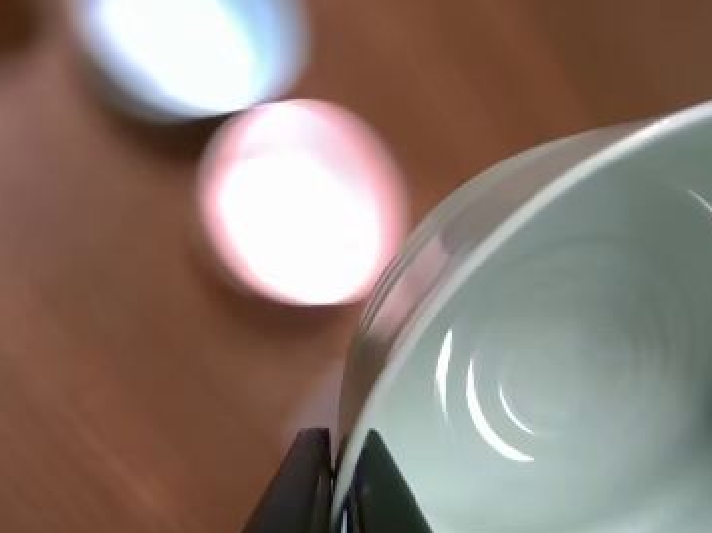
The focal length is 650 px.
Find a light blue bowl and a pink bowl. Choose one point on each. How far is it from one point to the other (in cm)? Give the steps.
Light blue bowl: at (187, 2), depth: about 38.1 cm
Pink bowl: at (300, 189), depth: about 40.1 cm
Gap in the image plane: about 12.8 cm
Depth gap = 40.1 - 38.1 = 2.0 cm
Distance = sqrt(gap in the image plane^2 + depth gap^2) = sqrt(12.8^2 + 2.0^2) = 13.0 cm
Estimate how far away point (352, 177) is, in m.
0.41
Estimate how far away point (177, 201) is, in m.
0.35
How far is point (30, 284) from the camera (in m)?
0.30
